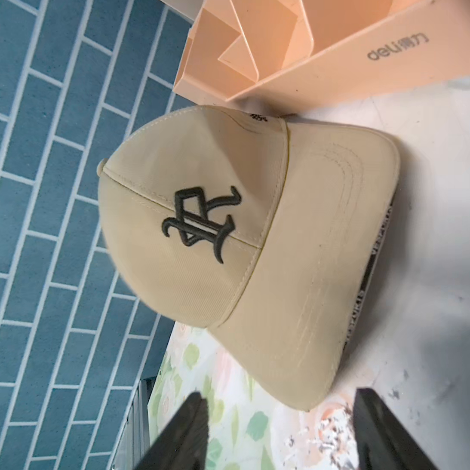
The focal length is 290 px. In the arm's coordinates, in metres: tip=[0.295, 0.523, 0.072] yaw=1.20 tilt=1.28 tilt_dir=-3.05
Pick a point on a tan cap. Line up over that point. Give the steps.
Tan cap: pixel (244, 204)
Where the gripper would land: (382, 409)
Offset right in the picture ≈ -0.041 m
Offset up in the picture ≈ 0.106 m
Picture right, in the arm's axes = (cos(yaw), sin(yaw)) = (cos(1.20), sin(1.20)) = (0.362, 0.932)
Picture up, in the arm's axes = (-sin(yaw), cos(yaw)) = (-0.932, 0.362)
Move = offset right × picture right + offset up × picture up = -0.041 × (0.362, 0.932) + 0.106 × (-0.932, 0.362) = (-0.114, 0.000) m
Goal = tip + move = (0.295, 0.523) + (-0.114, 0.000) = (0.181, 0.523) m
Distance to move = √((-0.114)² + 0.000²) = 0.114 m
Lined up already (within 0.02 m)? 0.114 ≥ 0.02, so no
